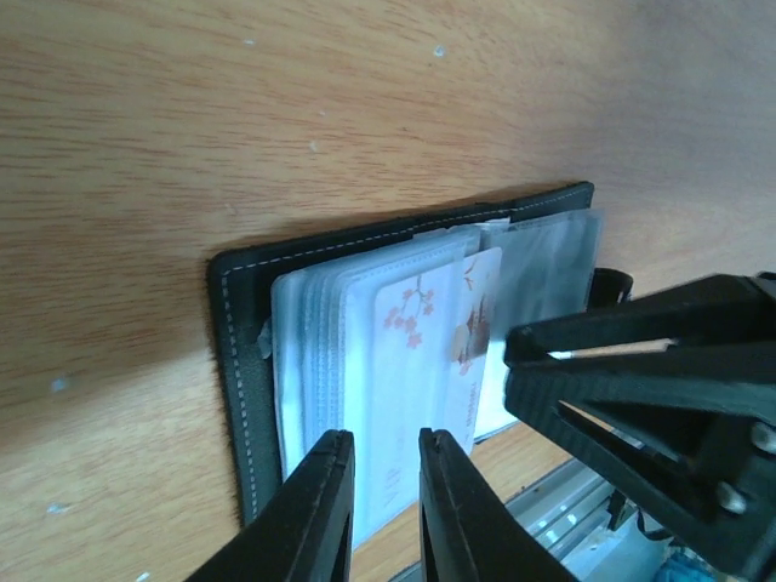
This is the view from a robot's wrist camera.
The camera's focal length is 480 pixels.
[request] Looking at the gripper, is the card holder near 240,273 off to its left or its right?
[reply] left
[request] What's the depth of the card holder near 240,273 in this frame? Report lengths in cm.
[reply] 10.3
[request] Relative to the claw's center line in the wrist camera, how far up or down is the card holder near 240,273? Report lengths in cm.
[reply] 3.0 up
